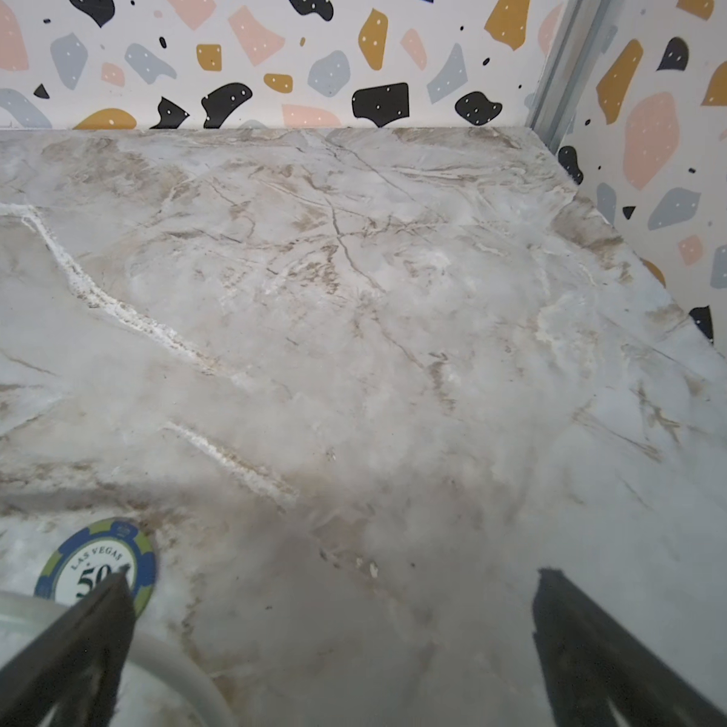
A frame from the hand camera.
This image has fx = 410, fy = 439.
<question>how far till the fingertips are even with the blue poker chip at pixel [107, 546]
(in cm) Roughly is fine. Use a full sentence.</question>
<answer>Ignoring sideways offset, the blue poker chip at pixel [107, 546] is ahead of the fingertips along the gripper's axis by 4 cm.</answer>
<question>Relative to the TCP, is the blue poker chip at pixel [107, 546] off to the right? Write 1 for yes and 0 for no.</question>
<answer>0</answer>
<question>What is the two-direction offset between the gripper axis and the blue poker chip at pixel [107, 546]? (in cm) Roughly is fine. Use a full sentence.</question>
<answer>To center the blue poker chip at pixel [107, 546] on the tool axis, the gripper moves 9 cm left and 4 cm down.</answer>
